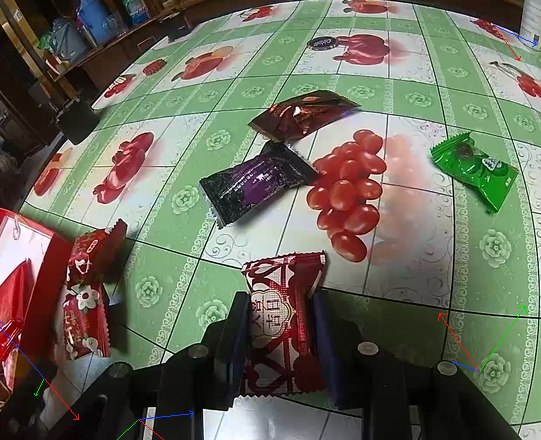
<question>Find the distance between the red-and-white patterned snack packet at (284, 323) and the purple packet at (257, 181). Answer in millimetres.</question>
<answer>approx. 79 millimetres</answer>
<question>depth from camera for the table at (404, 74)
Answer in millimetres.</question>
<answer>approx. 203 millimetres</answer>
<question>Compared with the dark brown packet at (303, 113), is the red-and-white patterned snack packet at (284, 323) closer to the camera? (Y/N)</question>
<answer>Y</answer>
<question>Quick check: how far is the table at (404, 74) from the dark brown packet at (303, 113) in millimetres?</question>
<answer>approx. 121 millimetres</answer>
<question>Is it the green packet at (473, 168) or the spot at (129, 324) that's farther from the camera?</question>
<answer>the spot at (129, 324)</answer>
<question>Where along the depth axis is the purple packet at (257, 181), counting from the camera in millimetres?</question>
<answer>approx. 150 millimetres</answer>
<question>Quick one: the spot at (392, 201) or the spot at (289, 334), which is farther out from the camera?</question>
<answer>the spot at (392, 201)</answer>
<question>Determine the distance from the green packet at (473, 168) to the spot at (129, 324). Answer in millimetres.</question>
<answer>approx. 233 millimetres</answer>
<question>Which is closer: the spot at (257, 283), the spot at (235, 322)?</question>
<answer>the spot at (235, 322)</answer>
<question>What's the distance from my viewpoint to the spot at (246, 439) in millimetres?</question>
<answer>approx. 99 millimetres</answer>
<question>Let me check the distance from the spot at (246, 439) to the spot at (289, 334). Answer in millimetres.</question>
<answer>approx. 62 millimetres</answer>
